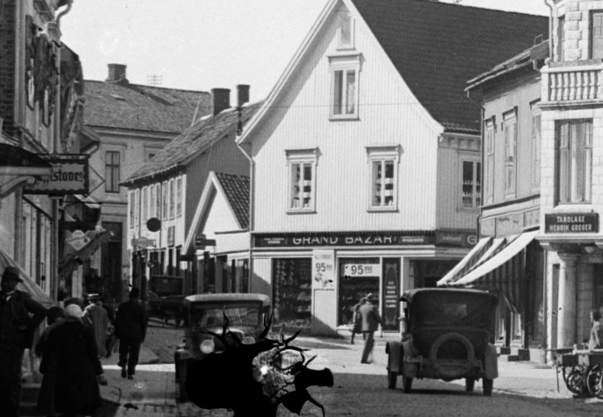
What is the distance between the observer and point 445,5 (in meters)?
55.8

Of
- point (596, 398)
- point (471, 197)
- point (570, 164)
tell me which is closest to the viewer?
point (596, 398)

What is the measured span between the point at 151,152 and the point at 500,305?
17.1 metres

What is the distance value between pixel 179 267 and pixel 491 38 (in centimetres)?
1342

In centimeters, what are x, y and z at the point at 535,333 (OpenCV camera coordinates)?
(555, 296, 3562)

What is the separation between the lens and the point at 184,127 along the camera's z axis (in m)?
51.5

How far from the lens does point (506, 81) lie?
39.6 metres

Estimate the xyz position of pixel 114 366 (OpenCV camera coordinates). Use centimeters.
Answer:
(-334, 283, 2684)

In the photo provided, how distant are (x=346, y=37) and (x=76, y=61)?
18.6 metres

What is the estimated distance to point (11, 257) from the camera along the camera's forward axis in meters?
23.8

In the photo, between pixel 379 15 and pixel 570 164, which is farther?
pixel 379 15

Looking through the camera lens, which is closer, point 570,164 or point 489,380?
point 489,380

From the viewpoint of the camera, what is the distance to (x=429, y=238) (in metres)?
48.0

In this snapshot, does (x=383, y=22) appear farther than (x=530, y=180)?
Yes

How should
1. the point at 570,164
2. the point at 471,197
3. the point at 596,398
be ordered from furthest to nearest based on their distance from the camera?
the point at 471,197 > the point at 570,164 > the point at 596,398

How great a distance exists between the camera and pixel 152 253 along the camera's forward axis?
51062 mm

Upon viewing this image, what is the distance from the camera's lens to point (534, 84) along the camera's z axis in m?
37.2

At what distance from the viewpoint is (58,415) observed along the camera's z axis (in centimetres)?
1388

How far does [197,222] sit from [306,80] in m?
6.59

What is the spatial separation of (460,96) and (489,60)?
1.81 meters

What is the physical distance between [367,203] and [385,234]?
2.69 m

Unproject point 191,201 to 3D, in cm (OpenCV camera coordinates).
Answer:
(-402, -26, 5462)

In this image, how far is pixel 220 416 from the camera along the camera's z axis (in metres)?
3.53
